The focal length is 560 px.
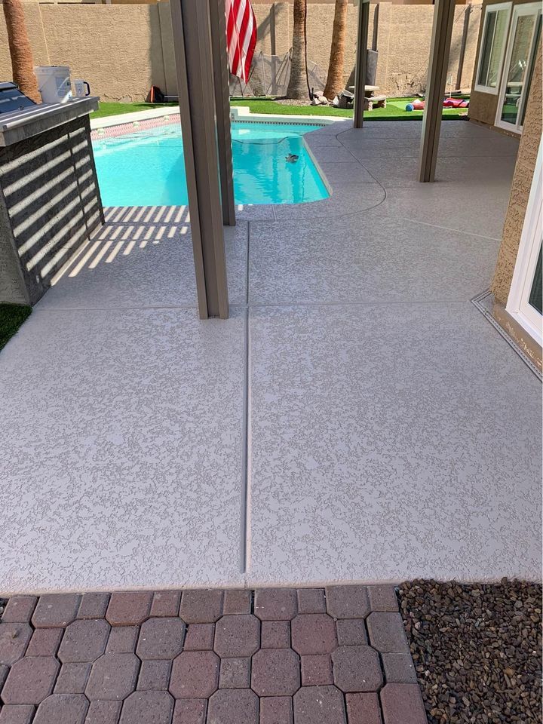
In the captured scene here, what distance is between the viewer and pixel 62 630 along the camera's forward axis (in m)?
1.92

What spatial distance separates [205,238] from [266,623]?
2564mm

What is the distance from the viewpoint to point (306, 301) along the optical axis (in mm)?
4262

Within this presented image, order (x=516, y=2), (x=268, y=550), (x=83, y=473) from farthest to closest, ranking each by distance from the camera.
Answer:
(x=516, y=2) → (x=83, y=473) → (x=268, y=550)

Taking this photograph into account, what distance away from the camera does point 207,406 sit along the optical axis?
121 inches

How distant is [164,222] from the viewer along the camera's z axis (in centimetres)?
628

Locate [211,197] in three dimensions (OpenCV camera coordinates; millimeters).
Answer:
(-386, -1062, 3594)

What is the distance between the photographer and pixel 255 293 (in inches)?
174

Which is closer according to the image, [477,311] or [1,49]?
[477,311]

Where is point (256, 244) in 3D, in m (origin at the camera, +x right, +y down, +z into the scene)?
(-0.15, -1.16, 5.50)

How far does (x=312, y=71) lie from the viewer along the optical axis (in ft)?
62.6

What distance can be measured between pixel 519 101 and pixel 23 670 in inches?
468

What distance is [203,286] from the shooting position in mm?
3891

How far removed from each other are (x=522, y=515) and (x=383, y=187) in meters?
5.92

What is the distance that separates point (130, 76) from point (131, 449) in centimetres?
1912

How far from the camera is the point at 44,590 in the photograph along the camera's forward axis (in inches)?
80.9

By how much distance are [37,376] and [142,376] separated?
0.63m

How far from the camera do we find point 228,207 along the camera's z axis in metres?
5.88

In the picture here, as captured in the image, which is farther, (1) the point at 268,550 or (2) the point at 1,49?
(2) the point at 1,49

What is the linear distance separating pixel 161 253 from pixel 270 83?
1669 centimetres

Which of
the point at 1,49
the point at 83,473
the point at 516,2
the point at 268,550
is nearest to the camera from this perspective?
the point at 268,550

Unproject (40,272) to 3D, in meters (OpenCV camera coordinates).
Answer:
(-1.83, -0.71, 4.42)

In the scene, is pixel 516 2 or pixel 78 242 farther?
pixel 516 2
